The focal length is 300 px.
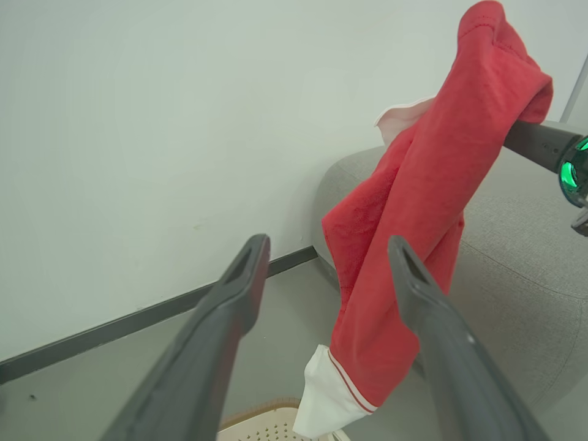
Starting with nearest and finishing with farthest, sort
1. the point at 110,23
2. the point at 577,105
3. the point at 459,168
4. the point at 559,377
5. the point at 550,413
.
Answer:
the point at 459,168
the point at 559,377
the point at 110,23
the point at 550,413
the point at 577,105

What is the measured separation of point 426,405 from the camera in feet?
1.656

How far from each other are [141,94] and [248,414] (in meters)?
0.483

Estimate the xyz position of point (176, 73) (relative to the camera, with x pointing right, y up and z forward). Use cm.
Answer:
(-18.0, 22.8, 48.2)

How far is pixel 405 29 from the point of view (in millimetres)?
653

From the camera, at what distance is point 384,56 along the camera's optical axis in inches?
26.04

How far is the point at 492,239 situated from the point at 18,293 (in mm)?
748

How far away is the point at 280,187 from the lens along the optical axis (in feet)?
2.235

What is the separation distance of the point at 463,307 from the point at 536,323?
0.296ft

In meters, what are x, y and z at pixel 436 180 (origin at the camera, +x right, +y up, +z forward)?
(0.097, 0.028, 0.193)

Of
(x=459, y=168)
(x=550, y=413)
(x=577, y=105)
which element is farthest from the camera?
(x=577, y=105)

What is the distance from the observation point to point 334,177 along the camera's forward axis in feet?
2.034

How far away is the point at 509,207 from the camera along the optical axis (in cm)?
43.7

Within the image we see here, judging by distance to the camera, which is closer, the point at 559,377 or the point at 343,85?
the point at 559,377

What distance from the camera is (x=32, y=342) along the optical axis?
549 mm

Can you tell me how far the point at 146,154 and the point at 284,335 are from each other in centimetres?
44.2

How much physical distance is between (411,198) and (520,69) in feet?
0.348

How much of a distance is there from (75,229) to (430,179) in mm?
548

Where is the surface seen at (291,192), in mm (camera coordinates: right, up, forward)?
(-5, 67, 705)

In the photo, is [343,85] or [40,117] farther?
[343,85]

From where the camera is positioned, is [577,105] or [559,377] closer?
[559,377]

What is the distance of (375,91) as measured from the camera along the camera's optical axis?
0.694 meters

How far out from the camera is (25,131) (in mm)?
423
